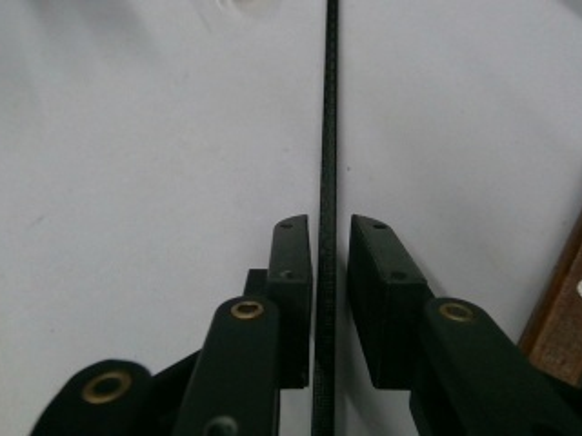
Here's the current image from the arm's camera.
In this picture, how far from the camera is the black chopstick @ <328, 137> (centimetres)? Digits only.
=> 13.3
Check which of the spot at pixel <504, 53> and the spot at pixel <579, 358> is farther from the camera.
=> spot at pixel <504, 53>
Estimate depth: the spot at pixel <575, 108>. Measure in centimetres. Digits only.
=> 12.7
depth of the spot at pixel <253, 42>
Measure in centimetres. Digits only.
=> 15.5
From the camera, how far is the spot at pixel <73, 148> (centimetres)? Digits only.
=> 14.7
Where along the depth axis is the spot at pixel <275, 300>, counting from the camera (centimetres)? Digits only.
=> 7.4
